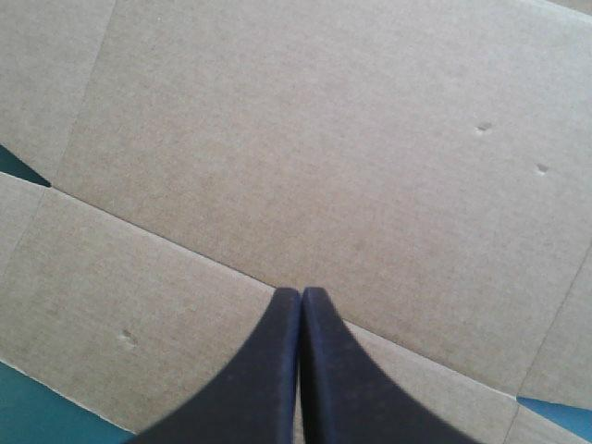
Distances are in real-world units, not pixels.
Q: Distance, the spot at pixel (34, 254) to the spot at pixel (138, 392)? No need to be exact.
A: 10 cm
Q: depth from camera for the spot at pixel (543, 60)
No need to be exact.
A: 25 cm
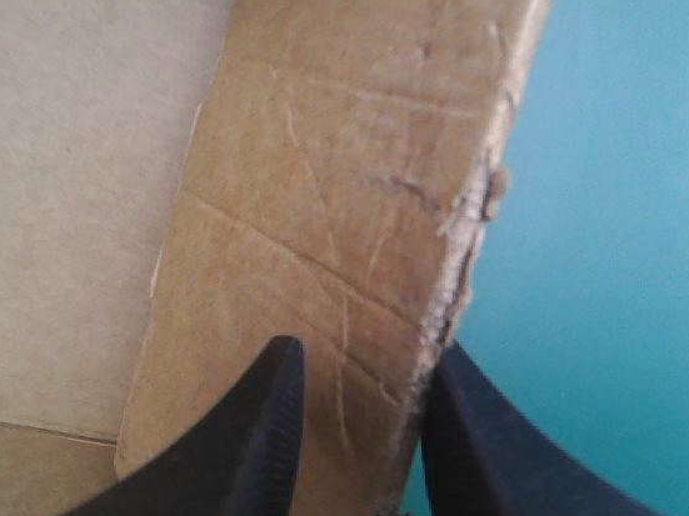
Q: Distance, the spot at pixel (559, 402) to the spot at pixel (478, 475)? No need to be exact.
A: 17 cm
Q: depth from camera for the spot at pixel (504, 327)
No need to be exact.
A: 22 cm
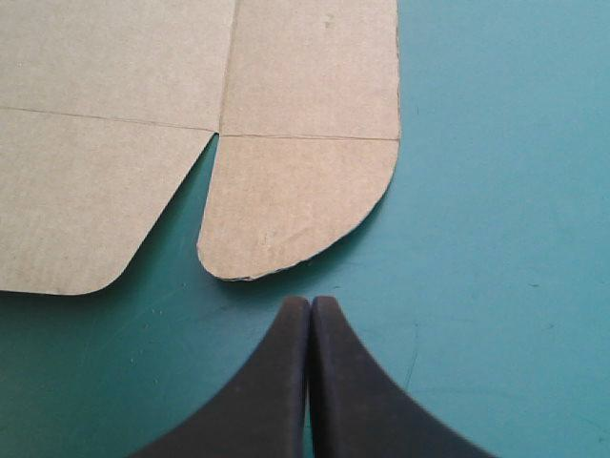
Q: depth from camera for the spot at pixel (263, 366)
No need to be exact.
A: 8 cm
